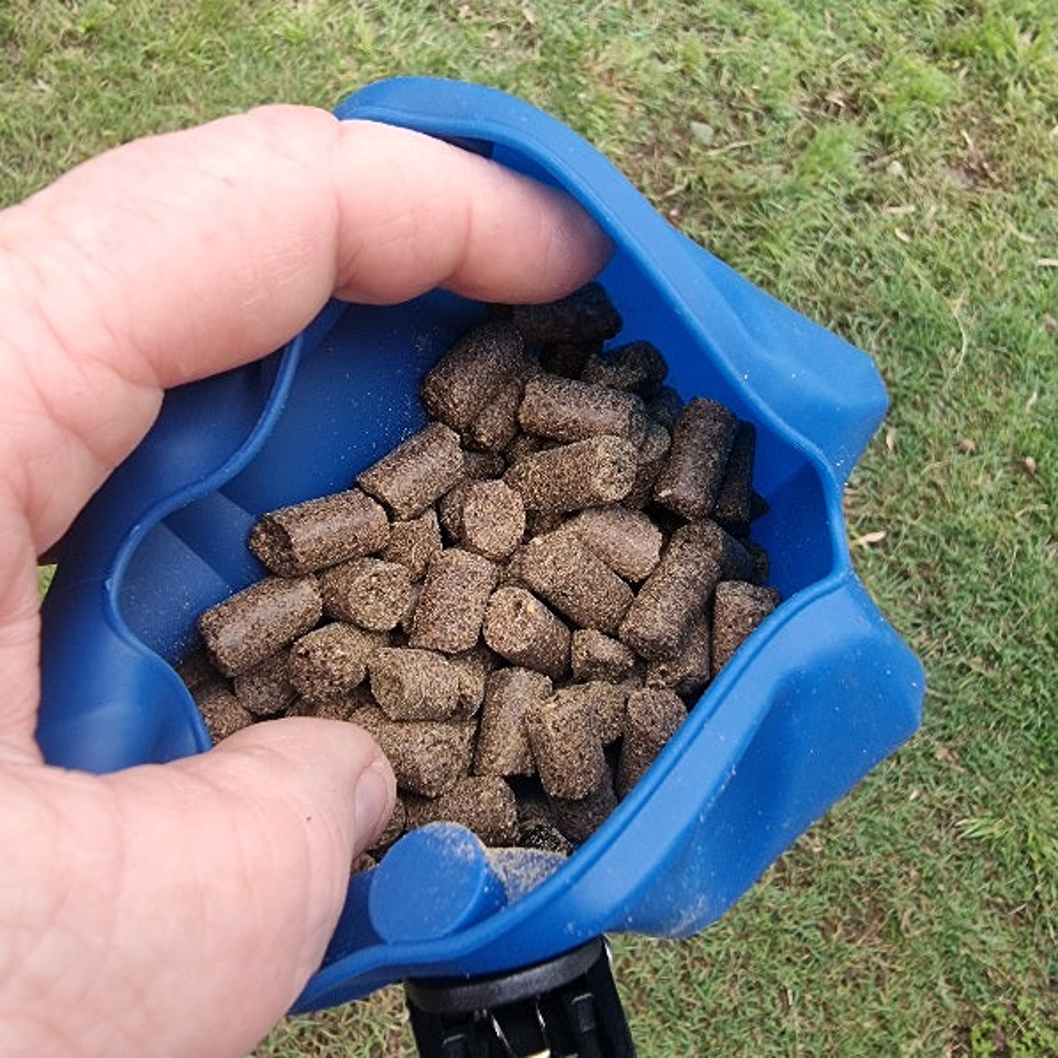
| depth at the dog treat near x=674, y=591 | 27 cm |
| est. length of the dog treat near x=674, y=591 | 2 cm |
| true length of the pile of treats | 8 cm |
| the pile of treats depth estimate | 28 cm |
